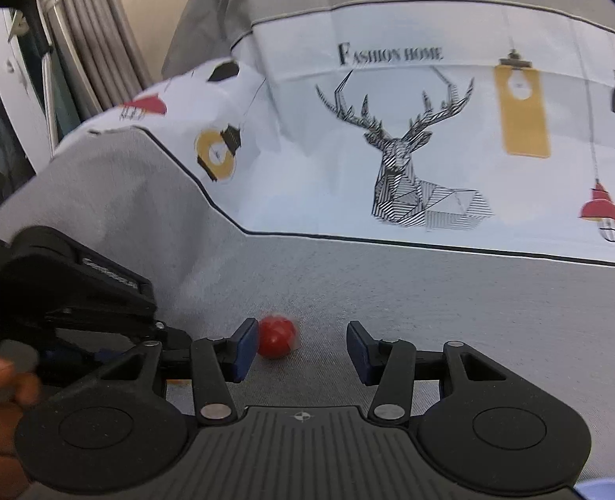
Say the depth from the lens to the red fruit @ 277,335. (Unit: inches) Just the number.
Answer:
7.5
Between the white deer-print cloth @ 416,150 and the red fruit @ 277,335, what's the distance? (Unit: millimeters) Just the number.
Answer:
243
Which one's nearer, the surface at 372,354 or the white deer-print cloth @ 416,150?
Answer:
surface at 372,354
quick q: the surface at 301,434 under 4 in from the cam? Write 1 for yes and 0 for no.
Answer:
1
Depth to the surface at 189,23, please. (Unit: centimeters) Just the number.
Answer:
39.4
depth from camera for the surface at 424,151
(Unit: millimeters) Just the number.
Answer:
293
